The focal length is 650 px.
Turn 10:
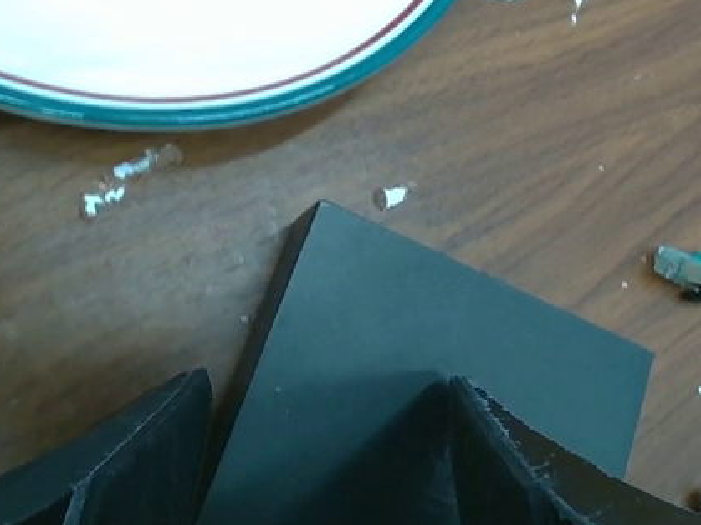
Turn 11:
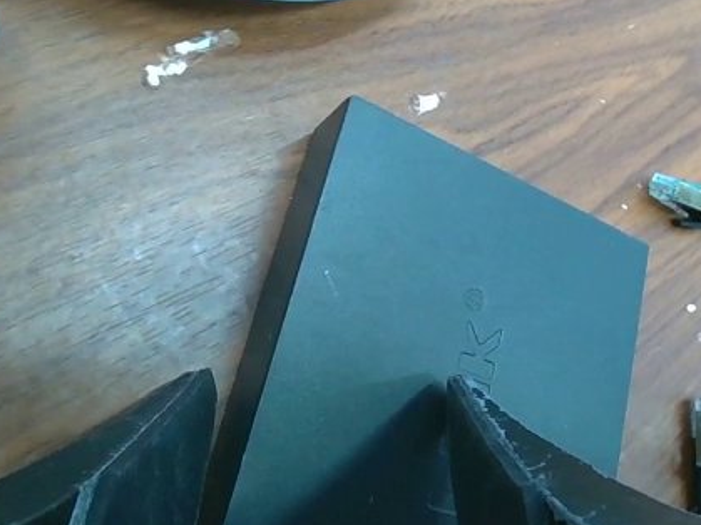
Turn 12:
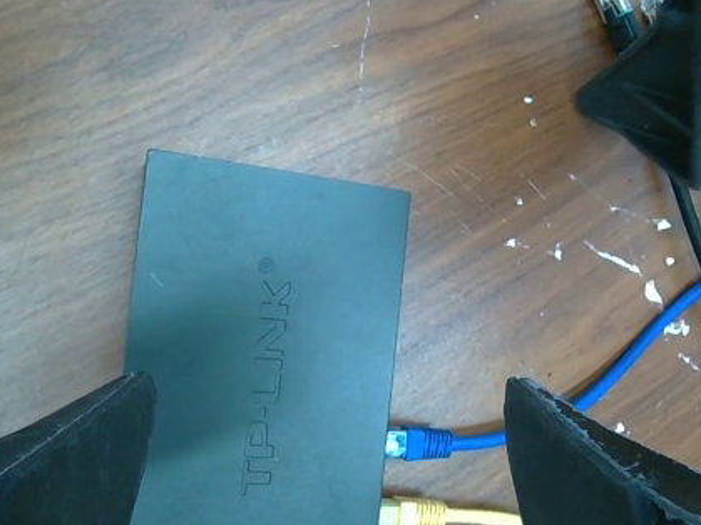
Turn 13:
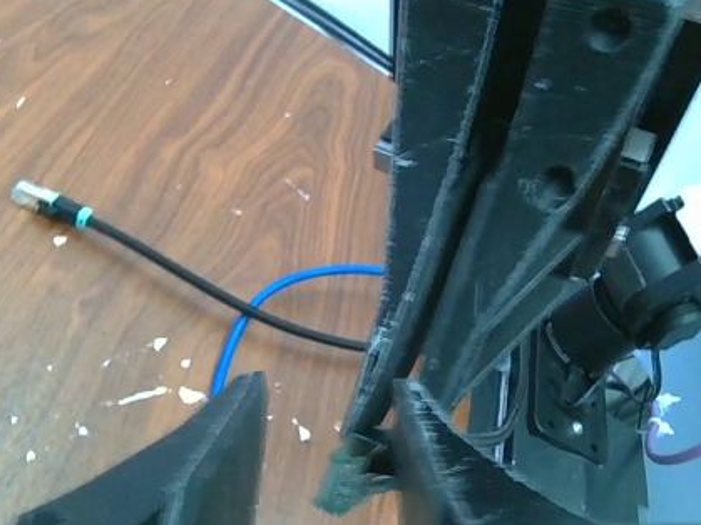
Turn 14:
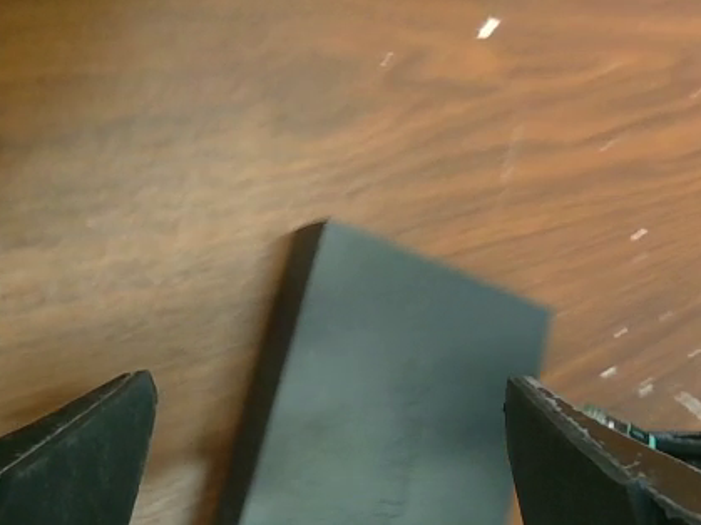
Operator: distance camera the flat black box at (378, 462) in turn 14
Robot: Looking through the camera, the flat black box at (378, 462) in turn 14 is about 0.208 m away.
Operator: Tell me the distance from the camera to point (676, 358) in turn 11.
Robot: As far as I can tell, point (676, 358) in turn 11 is 0.218 m from the camera.
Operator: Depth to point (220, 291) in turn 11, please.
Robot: From where the picture was taken, point (220, 291) in turn 11 is about 0.158 m away.
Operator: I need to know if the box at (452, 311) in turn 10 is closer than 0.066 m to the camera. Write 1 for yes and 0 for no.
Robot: 0
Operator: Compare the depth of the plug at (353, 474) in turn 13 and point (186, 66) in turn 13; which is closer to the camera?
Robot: Looking at the plug at (353, 474) in turn 13 and point (186, 66) in turn 13, the camera sits closer to the plug at (353, 474) in turn 13.
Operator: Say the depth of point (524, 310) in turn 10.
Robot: Point (524, 310) in turn 10 is at a depth of 0.163 m.
